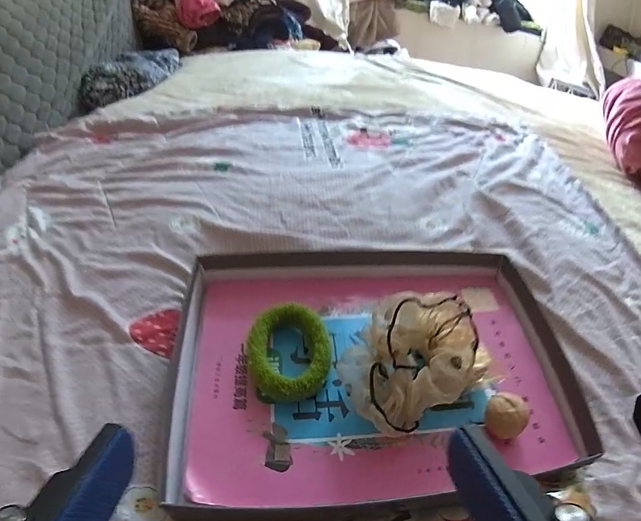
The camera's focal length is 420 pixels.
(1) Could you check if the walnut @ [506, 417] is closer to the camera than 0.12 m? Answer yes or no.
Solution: no
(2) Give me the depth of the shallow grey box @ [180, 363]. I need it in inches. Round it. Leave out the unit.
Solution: 11
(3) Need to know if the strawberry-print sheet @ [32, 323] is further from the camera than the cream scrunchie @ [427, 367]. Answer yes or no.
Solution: yes
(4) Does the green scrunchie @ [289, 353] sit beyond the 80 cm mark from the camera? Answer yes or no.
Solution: no
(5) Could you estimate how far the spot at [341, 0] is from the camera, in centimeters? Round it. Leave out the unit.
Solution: 203
